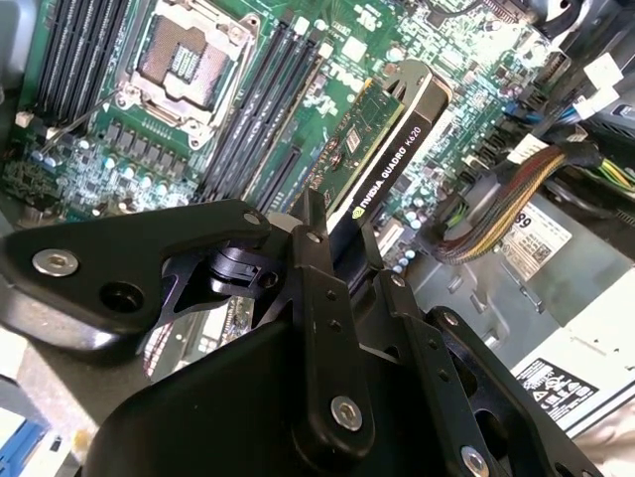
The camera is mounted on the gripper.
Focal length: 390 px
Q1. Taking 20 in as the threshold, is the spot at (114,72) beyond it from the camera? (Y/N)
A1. N.

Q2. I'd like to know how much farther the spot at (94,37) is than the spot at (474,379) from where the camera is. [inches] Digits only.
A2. 6

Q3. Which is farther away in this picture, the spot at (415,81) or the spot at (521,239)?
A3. spot at (521,239)

